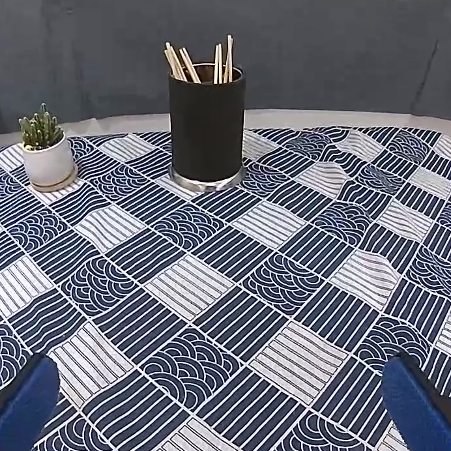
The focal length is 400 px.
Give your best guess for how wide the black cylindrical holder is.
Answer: 10.0 cm.
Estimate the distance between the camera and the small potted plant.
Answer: 53.3 cm.
